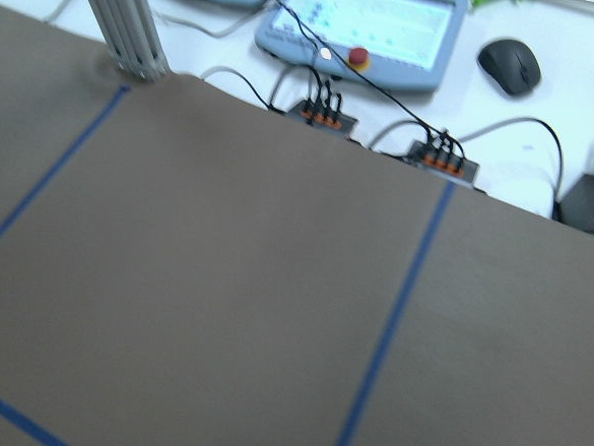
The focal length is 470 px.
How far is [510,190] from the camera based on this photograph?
2.126 ft

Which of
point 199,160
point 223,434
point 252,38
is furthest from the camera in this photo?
point 252,38

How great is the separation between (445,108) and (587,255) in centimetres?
32.8

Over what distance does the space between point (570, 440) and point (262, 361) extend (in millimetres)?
260

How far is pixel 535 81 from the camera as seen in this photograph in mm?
718

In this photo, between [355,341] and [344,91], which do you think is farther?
[344,91]

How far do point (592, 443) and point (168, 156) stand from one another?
498 mm

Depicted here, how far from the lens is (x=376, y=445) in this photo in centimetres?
38.3

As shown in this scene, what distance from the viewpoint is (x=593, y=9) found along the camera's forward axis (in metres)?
0.826

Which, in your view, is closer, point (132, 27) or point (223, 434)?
point (223, 434)

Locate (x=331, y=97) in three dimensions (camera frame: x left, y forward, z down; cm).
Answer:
(-5.0, 68.7, -18.4)

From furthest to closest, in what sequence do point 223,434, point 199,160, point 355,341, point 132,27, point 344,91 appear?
point 344,91 → point 199,160 → point 132,27 → point 355,341 → point 223,434

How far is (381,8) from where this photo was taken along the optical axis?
810mm

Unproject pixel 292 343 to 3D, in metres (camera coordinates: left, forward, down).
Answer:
(0.004, 0.429, 0.110)

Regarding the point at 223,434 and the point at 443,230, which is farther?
the point at 443,230

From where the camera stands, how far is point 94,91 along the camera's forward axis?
615mm

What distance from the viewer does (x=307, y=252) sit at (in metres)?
0.482

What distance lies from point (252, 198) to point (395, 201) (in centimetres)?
15.7

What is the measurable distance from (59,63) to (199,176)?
0.299 m

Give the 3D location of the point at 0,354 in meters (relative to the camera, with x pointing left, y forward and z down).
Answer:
(0.273, 0.426, 0.121)

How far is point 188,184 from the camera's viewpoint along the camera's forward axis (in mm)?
531

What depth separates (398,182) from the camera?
529 millimetres

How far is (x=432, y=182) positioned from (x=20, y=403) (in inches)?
18.02
